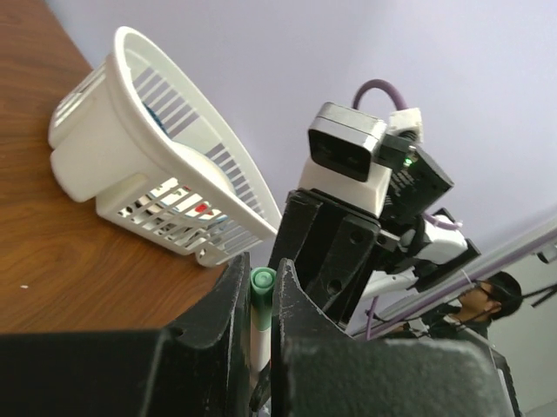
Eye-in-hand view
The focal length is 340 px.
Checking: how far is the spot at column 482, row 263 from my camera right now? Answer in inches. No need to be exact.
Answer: Looks like 30 inches.
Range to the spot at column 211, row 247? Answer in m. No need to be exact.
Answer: 0.59 meters, roughly.
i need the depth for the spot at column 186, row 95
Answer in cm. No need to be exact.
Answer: Its depth is about 68 centimeters.
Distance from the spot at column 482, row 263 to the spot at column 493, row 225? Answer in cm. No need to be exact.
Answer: approx 9 centimeters
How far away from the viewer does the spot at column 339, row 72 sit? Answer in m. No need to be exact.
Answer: Roughly 0.72 meters.
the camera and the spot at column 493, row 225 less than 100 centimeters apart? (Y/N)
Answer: Y.
